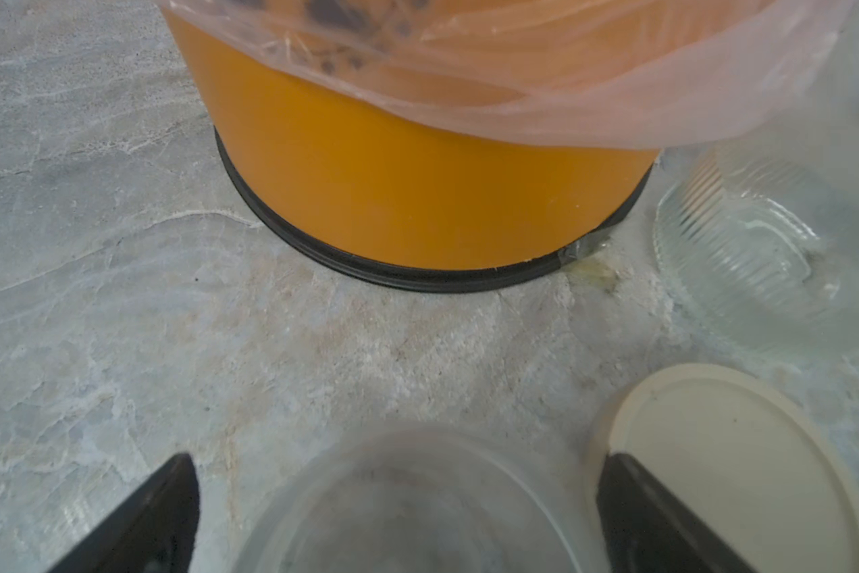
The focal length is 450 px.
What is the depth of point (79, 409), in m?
0.171
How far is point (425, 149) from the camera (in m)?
0.125
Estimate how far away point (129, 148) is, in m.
0.231
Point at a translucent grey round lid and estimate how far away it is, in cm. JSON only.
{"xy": [417, 529], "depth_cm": 15.2}
